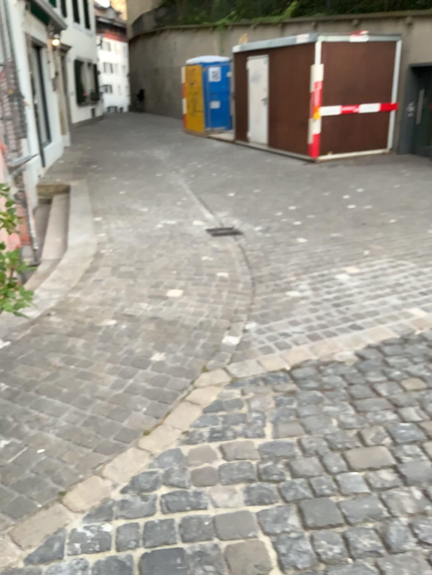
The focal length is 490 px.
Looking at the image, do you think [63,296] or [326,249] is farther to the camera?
[326,249]

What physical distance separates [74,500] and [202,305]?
1984 millimetres

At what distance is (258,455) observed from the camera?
218 centimetres

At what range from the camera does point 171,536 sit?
69.5 inches

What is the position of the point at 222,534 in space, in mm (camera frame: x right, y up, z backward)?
(21, -913, -1780)

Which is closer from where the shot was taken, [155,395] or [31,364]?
[155,395]

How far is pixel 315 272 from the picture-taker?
14.3ft

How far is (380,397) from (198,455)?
1043 mm

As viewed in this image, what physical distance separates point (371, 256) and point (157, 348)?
2.55 m

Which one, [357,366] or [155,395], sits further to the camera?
[357,366]

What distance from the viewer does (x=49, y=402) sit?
2.53 metres

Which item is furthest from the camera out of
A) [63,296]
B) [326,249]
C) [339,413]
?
[326,249]

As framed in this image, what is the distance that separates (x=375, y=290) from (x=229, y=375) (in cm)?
170

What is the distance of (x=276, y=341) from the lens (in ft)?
10.5

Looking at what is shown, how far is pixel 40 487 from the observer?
1.99 m

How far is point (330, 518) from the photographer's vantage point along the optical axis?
1.85m

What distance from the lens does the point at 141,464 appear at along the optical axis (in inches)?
83.5

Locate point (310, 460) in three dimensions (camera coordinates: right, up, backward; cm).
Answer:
(41, -77, -215)

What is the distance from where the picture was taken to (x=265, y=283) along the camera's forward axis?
163 inches

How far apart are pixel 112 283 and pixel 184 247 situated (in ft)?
3.59

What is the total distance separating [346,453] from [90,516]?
1120 mm

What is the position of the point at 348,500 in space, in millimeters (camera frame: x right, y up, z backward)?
(522, -854, -1925)

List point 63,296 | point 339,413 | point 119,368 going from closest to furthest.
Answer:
point 339,413 → point 119,368 → point 63,296
